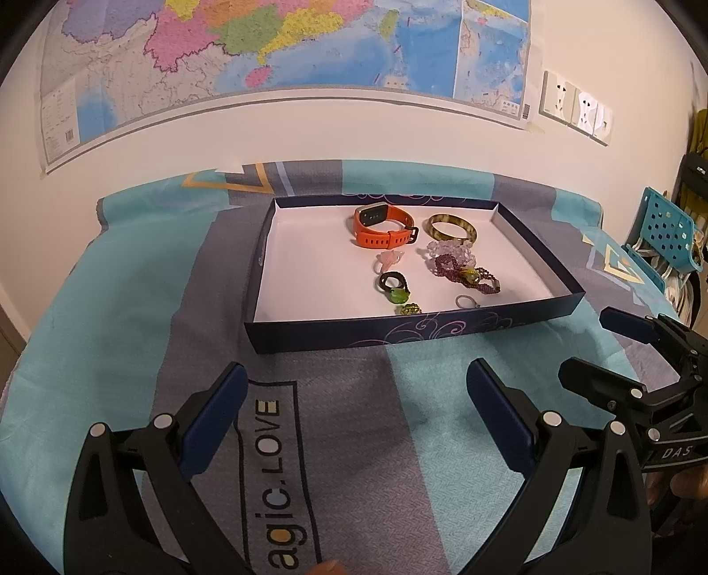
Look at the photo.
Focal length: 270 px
### How far is the surface at (x=305, y=392) from where the picture was taken?
15.8 cm

### How far is the surface at (x=475, y=366) from where the picture was taken?
9.6 cm

### How far is the surface at (x=133, y=356) from where the picture was taken?
15.5 cm

### How far is the surface at (x=339, y=452) from where the picture was taken?
13.1 cm

### How far is the surface at (x=480, y=306) from where the picture was taken?
22.1 cm

